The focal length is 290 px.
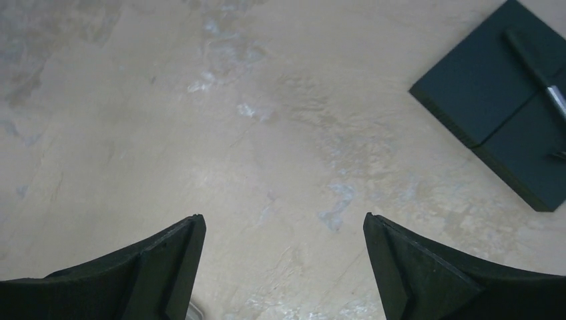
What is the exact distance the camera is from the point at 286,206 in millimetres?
355

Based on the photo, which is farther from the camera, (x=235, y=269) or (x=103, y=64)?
(x=103, y=64)

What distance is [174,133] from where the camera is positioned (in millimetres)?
380

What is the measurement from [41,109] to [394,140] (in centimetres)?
48.1

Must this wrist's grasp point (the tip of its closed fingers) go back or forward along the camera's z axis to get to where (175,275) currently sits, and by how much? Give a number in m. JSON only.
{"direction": "back", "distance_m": 0.040}

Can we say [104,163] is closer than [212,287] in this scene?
No

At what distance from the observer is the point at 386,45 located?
371 millimetres

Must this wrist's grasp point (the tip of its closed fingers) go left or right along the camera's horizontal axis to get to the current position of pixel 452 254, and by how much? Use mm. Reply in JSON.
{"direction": "right", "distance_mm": 52}

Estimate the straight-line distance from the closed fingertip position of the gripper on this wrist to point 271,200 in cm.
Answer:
21.1

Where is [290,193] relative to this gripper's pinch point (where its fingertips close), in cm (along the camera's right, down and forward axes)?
(0.4, 1.0, 20.8)

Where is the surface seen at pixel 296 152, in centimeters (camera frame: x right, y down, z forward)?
(0.9, -1.5, 36.2)

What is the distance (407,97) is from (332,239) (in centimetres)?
19.8

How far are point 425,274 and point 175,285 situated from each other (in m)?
0.087

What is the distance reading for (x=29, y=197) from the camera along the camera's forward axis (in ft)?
1.268

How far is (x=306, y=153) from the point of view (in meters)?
0.361

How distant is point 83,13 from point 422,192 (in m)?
0.529

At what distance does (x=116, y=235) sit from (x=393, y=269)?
37.2 centimetres

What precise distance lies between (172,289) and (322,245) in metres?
0.259

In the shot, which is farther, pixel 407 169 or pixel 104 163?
pixel 104 163

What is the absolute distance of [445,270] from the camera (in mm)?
74

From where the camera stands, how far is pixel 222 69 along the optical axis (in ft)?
1.267

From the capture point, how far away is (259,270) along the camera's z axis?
0.348 m

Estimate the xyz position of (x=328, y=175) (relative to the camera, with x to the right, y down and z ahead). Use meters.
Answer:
(0.048, 0.014, 0.355)

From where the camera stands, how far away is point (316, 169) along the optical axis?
35.7cm

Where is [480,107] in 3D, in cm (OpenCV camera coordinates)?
(21.7, -6.5, 32.6)
